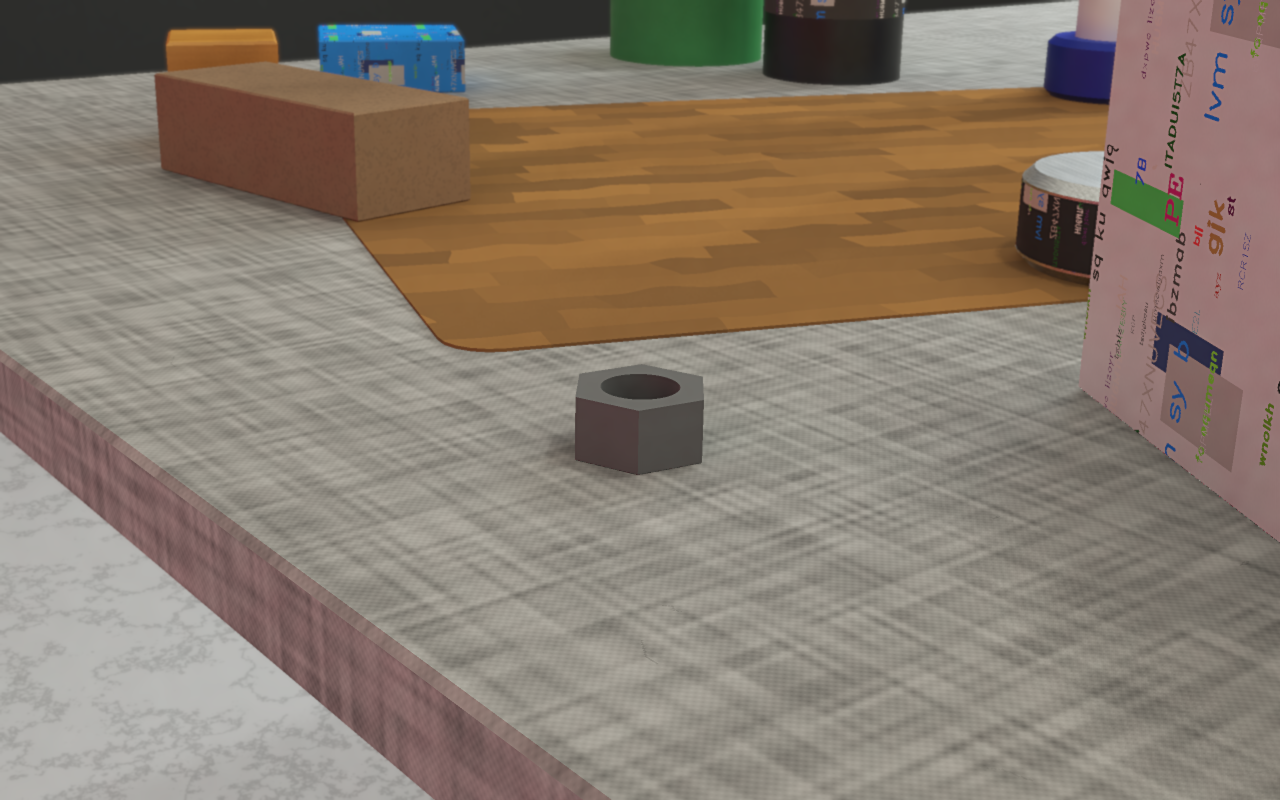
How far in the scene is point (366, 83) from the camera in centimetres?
71.5

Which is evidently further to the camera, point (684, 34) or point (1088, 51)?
point (684, 34)

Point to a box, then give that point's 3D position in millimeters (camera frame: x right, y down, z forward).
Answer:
(315,138), at (-129, -104, 663)

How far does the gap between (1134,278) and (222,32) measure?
51.7 centimetres

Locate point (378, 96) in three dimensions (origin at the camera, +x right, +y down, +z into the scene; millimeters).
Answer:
(-107, -124, 682)

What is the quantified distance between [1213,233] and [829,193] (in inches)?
13.03

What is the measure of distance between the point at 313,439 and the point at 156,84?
36.0 centimetres

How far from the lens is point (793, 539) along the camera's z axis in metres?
0.38

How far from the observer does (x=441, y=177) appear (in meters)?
0.68

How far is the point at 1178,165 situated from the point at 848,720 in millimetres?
191

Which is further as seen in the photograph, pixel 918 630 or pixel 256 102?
pixel 256 102

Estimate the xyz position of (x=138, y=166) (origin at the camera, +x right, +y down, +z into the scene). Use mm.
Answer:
(-228, -106, 759)

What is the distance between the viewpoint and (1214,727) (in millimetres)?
301

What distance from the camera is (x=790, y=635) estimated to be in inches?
13.09

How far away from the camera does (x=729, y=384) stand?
18.89 inches

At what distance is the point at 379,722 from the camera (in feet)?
1.10

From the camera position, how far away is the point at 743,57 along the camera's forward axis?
111.2 cm

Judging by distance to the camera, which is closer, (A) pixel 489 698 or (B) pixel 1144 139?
(A) pixel 489 698
